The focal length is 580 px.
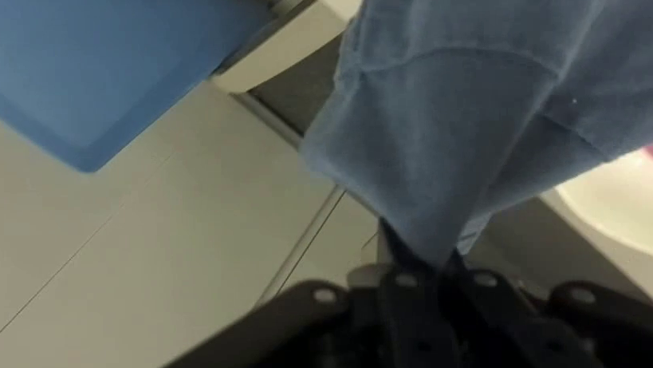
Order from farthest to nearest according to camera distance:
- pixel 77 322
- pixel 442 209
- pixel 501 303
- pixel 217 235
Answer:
pixel 217 235 → pixel 77 322 → pixel 442 209 → pixel 501 303

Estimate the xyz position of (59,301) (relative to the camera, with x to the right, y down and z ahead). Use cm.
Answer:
(-60.7, 26.6, 130.4)

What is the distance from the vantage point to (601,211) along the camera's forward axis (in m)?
0.46

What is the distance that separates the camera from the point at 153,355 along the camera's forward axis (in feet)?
4.39

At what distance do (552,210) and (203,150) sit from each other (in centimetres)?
120.5

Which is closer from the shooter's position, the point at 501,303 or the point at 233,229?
the point at 501,303

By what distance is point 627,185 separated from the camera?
467mm

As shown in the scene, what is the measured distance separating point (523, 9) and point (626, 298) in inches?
3.24

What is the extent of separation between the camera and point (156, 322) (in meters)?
1.37

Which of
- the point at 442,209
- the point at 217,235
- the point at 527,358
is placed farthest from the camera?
the point at 217,235

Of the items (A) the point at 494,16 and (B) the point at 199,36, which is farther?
(B) the point at 199,36

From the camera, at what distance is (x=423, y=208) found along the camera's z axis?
0.536ft

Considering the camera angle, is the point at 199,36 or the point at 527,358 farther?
the point at 199,36

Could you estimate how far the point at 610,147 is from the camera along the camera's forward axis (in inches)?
7.11

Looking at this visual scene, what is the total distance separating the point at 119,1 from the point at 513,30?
68.1 cm

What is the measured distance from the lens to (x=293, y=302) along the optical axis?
0.387 ft

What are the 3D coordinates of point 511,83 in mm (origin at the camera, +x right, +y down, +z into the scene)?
(51, -28, 164)

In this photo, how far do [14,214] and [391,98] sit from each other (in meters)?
1.39

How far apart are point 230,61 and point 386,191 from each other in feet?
2.16

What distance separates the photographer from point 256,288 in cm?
150.8

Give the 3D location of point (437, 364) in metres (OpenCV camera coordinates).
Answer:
(0.018, 0.029, 0.094)

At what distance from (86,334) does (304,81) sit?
889 millimetres

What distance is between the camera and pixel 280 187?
5.498 feet
